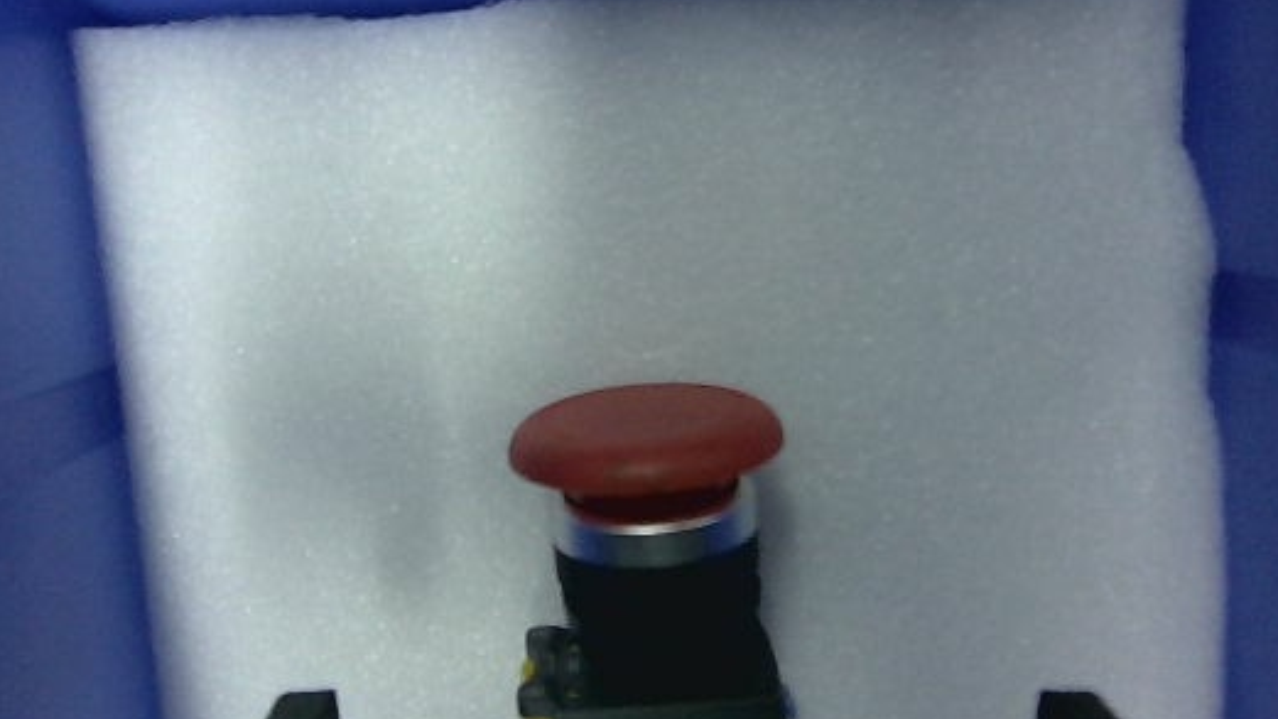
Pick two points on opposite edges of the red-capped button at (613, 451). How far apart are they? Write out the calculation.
True size ≈ 3.6 cm
Endpoints: (518, 471), (775, 419)
Size in the image = √((775 − 518)² + (471 − 419)²) = 262 px
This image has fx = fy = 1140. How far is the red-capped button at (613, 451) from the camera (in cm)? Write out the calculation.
Depth = focal length × true size / size in the image = 1140 × 3.6 / 262 = 15.7 cm
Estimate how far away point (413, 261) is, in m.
0.18
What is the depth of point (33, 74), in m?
0.17
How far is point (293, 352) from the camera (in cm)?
18.1
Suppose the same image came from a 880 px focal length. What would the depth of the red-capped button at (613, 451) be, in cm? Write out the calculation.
Depth = focal length × true size / size in the image = 880 × 3.6 / 262 = 12.1 cm
